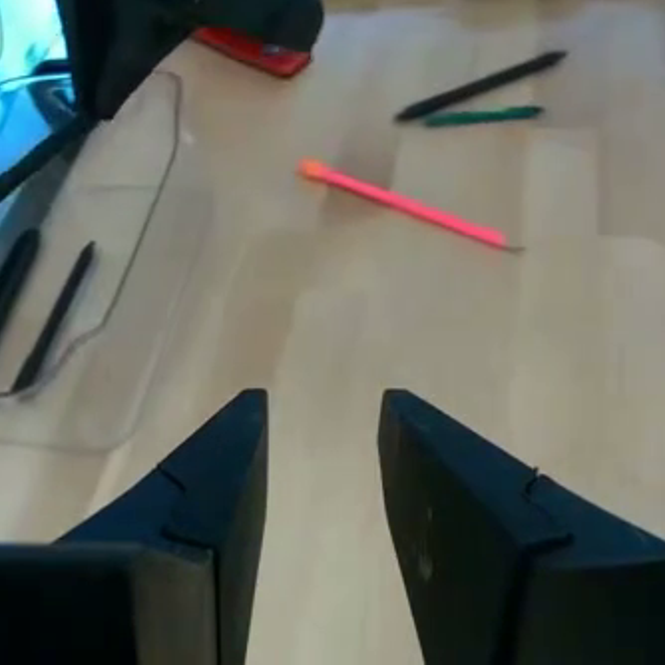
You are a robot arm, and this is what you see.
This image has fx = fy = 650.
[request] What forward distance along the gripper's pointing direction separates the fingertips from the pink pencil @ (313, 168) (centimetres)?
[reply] 41.8 centimeters.
